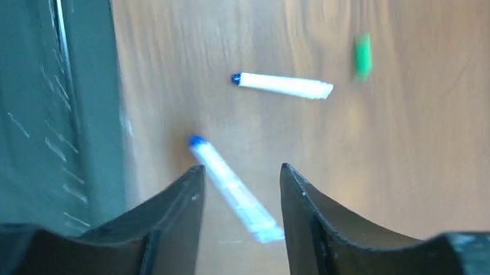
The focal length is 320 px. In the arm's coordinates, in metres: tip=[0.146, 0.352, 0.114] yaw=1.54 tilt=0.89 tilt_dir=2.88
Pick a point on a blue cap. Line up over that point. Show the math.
Blue cap: pixel (195, 140)
Where the gripper would land: (207, 154)
Offset right in the image: about -0.009 m
Offset up in the image: about 0.011 m
Image right, in the arm's axes = (cos(yaw), sin(yaw)) = (cos(1.54), sin(1.54)) = (0.031, 1.000)
Image up, in the arm's axes = (-sin(yaw), cos(yaw)) = (-1.000, 0.031)
Move = offset right * image right + offset up * image up = -0.009 * (0.031, 1.000) + 0.011 * (-1.000, 0.031) = (-0.011, -0.009) m
New position = tip + move = (0.146, 0.352) + (-0.011, -0.009) = (0.135, 0.343) m
Length of the move = sqrt((-0.011)^2 + (-0.009)^2) = 0.014 m
Lined up before the move (within 0.02 m)? 0.014 < 0.02, so yes
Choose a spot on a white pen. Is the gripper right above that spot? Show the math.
White pen: pixel (311, 88)
Where the gripper would land: (207, 154)
Offset right in the image: about 0.084 m
Offset up in the image: about 0.053 m
Image right, in the arm's axes = (cos(yaw), sin(yaw)) = (cos(1.54), sin(1.54)) = (0.031, 1.000)
Image up, in the arm's axes = (-sin(yaw), cos(yaw)) = (-1.000, 0.031)
Move = offset right * image right + offset up * image up = 0.084 * (0.031, 1.000) + 0.053 * (-1.000, 0.031) = (-0.050, 0.086) m
New position = tip + move = (0.146, 0.352) + (-0.050, 0.086) = (0.096, 0.438) m
Length of the move = sqrt((-0.050)^2 + 0.086^2) = 0.099 m
Lined up (within 0.02 m)? 0.099 >= 0.02, so no
